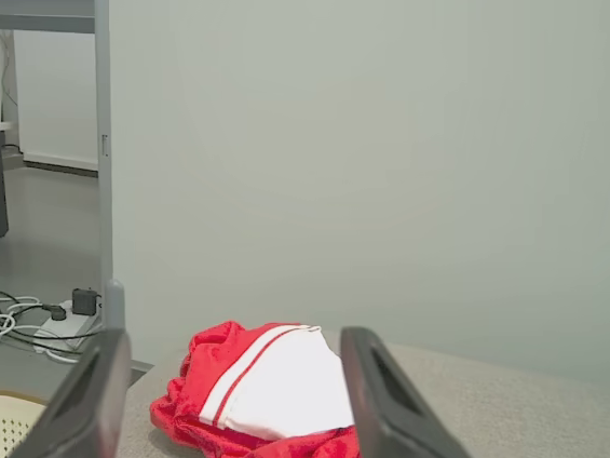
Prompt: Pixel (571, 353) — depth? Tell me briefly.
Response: Somewhere near 78.8 cm.

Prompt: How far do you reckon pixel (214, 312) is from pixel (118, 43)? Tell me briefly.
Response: About 46.9 cm.

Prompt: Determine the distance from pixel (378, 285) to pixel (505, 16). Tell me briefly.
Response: Straight line: 39.9 cm.

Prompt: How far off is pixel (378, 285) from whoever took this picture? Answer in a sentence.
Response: The camera is 83.4 cm from pixel (378, 285).

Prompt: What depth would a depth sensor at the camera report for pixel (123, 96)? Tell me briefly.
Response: About 85.4 cm.

